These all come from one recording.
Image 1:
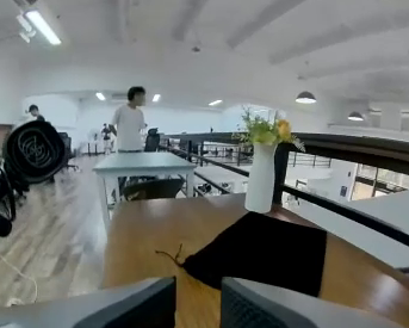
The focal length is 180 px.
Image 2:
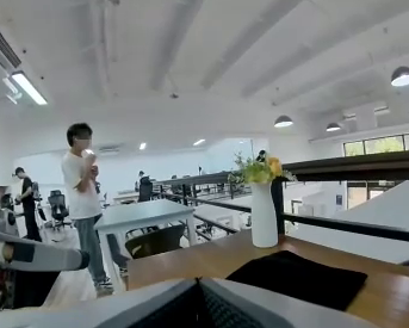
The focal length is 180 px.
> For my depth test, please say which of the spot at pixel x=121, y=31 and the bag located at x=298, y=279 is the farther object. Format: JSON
{"estimate": "spot at pixel x=121, y=31"}
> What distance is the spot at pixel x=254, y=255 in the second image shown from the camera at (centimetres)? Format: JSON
{"estimate_cm": 58.5}
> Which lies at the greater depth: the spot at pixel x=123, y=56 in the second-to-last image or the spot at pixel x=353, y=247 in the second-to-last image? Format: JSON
{"estimate": "spot at pixel x=123, y=56 in the second-to-last image"}
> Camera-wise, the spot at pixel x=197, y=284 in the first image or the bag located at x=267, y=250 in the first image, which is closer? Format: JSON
{"estimate": "spot at pixel x=197, y=284 in the first image"}
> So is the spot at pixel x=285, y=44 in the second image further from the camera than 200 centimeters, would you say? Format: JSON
{"estimate": true}
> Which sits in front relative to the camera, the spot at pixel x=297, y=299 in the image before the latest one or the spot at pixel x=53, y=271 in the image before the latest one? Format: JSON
{"estimate": "spot at pixel x=297, y=299 in the image before the latest one"}
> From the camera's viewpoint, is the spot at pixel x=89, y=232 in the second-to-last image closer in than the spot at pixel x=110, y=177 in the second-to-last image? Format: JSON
{"estimate": false}
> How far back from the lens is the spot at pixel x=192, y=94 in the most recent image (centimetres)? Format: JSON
{"estimate_cm": 525.3}
